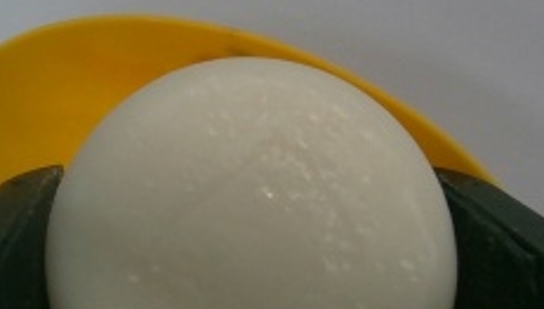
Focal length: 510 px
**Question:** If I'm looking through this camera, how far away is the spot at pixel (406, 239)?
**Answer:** about 7.9 cm

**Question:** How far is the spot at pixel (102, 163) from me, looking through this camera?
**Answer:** about 7.8 cm

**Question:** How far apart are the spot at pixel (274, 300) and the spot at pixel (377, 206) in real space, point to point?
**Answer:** about 2.1 cm

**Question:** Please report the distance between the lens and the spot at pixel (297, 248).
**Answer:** about 7.6 cm

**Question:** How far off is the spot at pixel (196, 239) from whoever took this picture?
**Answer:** about 7.5 cm

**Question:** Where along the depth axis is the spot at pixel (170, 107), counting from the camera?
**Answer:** about 7.8 cm

